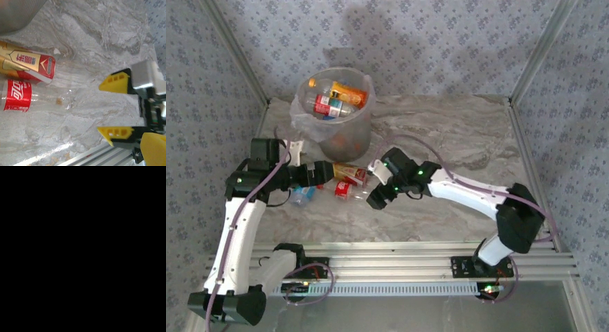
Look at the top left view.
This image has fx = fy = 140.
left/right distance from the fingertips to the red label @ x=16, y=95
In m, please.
0.095 m to the left
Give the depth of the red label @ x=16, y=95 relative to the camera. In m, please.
0.259 m
